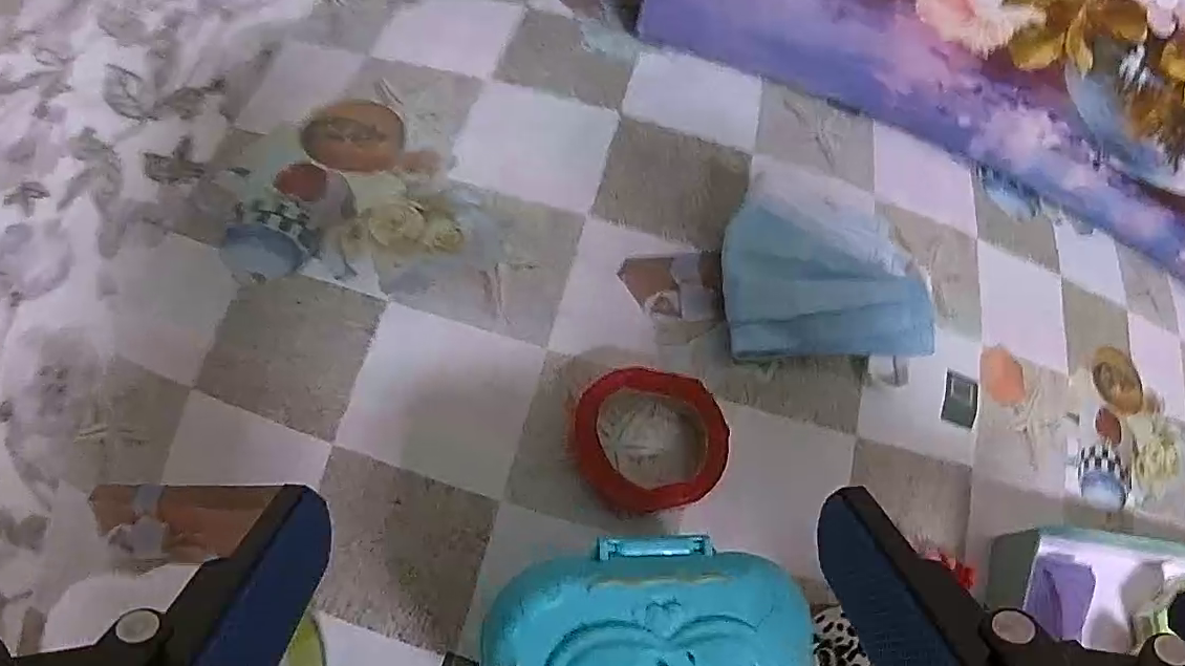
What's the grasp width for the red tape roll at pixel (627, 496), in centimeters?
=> 5.8cm
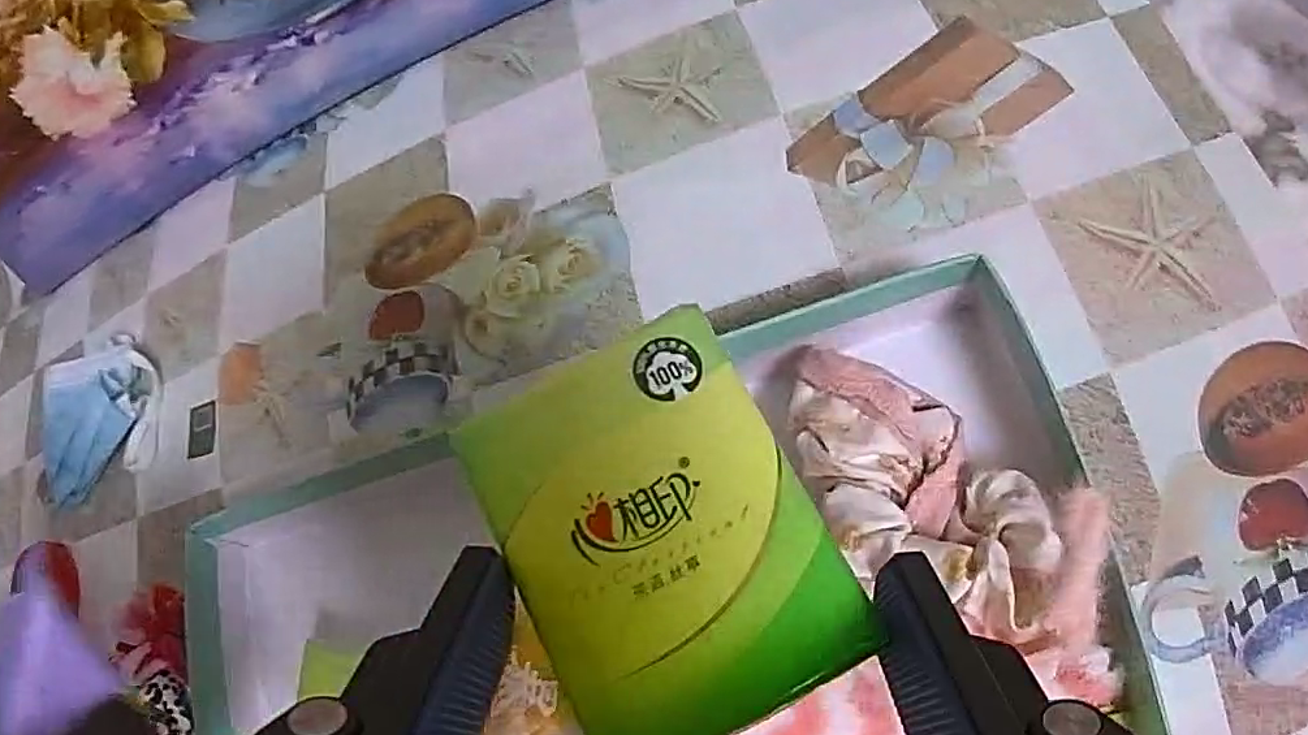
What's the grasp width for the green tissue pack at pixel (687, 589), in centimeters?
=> 4.3cm
